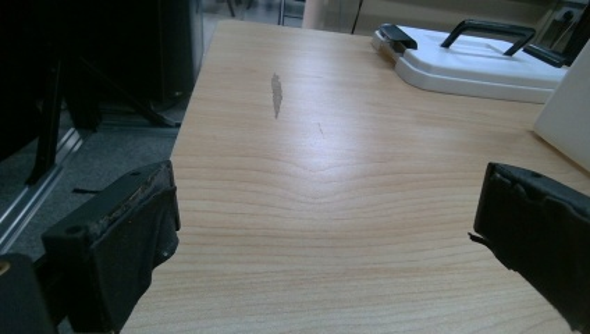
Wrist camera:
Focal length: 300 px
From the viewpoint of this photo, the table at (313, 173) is 18.3 centimetres away.
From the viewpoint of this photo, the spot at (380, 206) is 16.9 centimetres away.
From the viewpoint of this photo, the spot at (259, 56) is 31.1 centimetres away.
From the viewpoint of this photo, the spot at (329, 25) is 91.6 centimetres away.
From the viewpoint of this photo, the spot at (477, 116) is 28.2 centimetres away.
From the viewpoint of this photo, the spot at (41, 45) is 77.0 centimetres away.
